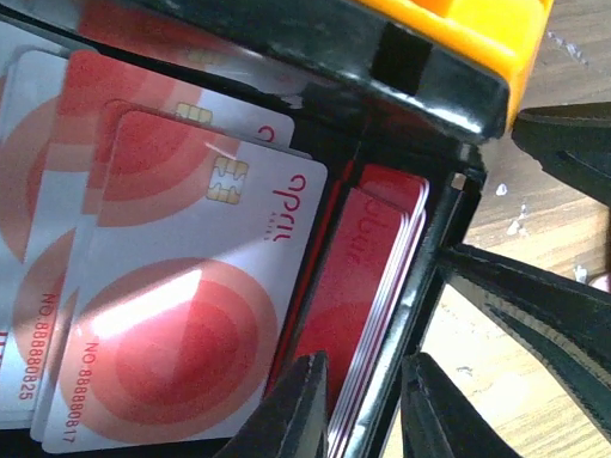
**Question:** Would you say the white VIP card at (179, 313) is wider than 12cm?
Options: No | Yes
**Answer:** No

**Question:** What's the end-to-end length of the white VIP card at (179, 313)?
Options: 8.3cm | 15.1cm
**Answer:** 8.3cm

